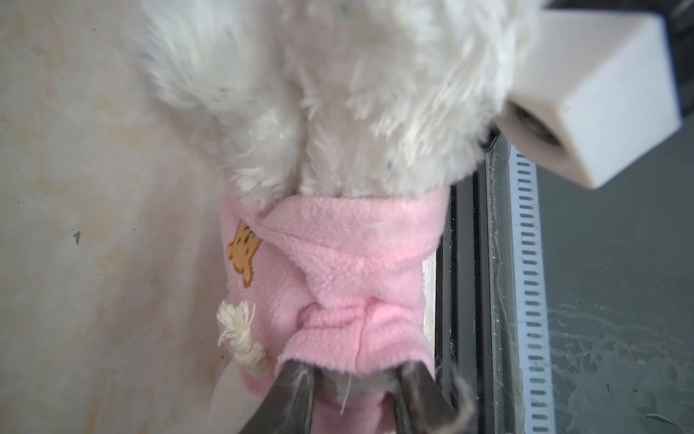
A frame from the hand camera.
For this image, is the point at 188,264 less than 20 in away from the camera? Reply YES or NO. Answer: YES
Is the distance from the camera to the point at 431,380 smaller than the distance from the camera to the point at 578,417? Reply YES or NO. Answer: YES
Please report the distance between the lens and the point at 553,315. Answer: Seen from the camera, the point at 553,315 lies at a depth of 11.2 in.
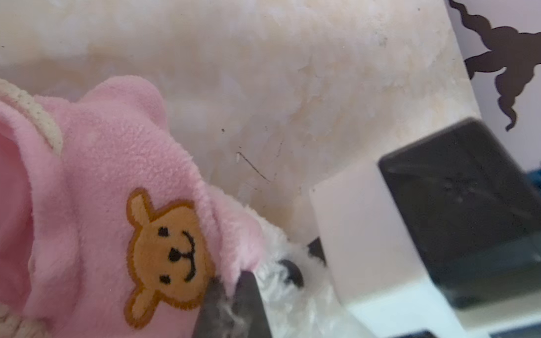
For this image, is the point at 523,107 less than 60 in away from the camera? Reply YES or NO. Answer: YES
Is the distance from the camera to the point at 171,6 smaller than the distance from the camera to the point at 208,312? Reply YES or NO. Answer: NO
Please report the distance between the lens and the point at 232,278. Answer: Seen from the camera, the point at 232,278 lies at a depth of 3.4 in.
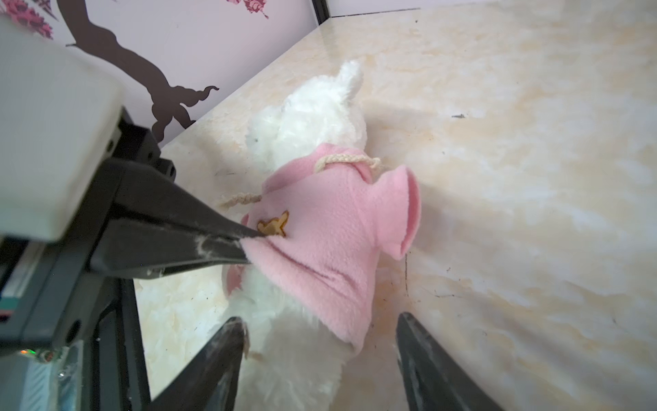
For this image, is the point at 227,335 less than 5 in away from the camera? Reply YES or NO. Answer: YES
Is the distance from the camera to the point at 326,133 smaller than the distance from the camera to the point at 151,331? Reply YES or NO. Answer: YES
Please report the distance between the lens and the point at 463,197. Answer: Seen from the camera, the point at 463,197 lies at a depth of 8.3 in.
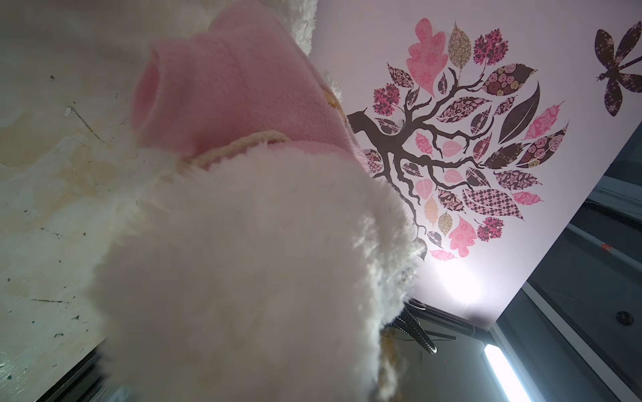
For this image, is the point at 586,60 less than 10 in away from the camera? Reply YES or NO. Answer: NO
Is the distance from the camera to the point at 348,55 smaller than the distance from the camera to the point at 115,199? Reply YES or NO. Answer: NO
Please report the distance between the lens and the point at 498,37. Answer: Seen from the camera, the point at 498,37 lies at a depth of 23.1 in.
